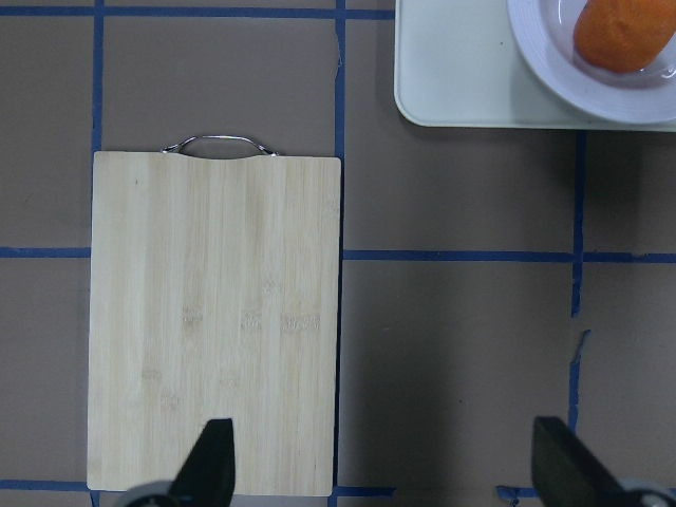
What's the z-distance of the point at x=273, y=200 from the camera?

48.0 centimeters

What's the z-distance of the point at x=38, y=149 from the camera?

48.4 centimeters

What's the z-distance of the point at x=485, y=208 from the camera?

48.8 centimeters

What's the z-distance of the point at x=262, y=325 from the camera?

48.2 centimeters

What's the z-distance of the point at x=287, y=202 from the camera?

48.0 centimeters

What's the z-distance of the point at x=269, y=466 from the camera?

48.5 centimeters

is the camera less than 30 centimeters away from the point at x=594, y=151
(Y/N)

N

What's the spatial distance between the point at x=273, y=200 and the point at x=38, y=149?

23.9 centimeters

